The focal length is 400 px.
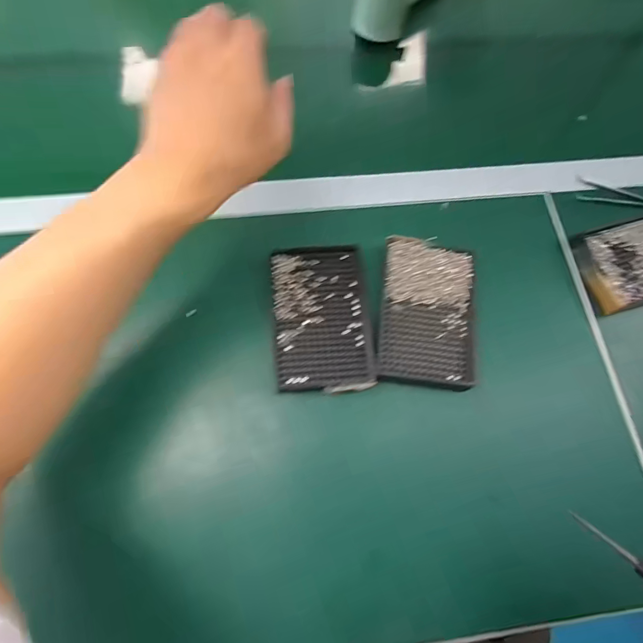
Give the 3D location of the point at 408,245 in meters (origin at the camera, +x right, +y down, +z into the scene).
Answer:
(0.086, -0.075, 0.400)

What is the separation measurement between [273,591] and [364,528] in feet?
0.449

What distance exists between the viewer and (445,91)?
1.332 metres

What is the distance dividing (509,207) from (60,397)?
1.557 ft

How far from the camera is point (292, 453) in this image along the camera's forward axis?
1.827ft

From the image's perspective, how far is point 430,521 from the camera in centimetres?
49.3

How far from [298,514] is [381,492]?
117mm

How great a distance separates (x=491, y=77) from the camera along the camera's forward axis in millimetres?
1128

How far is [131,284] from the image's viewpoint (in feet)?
0.875

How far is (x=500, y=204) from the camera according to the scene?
1.550 feet

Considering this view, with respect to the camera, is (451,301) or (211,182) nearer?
(211,182)

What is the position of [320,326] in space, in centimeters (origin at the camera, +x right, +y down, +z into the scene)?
(-0.1, 0.4, 37.4)

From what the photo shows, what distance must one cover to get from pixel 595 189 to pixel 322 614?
0.608 metres

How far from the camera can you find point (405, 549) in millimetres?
500

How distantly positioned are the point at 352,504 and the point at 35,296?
0.446m

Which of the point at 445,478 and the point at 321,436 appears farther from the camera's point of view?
the point at 321,436

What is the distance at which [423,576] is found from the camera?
485mm

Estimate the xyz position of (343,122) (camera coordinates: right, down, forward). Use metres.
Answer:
(0.027, -0.246, 0.498)

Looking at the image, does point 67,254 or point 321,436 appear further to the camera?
point 321,436

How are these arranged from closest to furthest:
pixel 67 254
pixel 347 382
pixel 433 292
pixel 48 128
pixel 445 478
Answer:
pixel 67 254 → pixel 347 382 → pixel 433 292 → pixel 445 478 → pixel 48 128

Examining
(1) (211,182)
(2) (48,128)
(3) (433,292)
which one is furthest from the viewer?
(2) (48,128)

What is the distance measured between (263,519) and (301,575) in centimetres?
8.3

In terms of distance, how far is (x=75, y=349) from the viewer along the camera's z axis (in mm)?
257
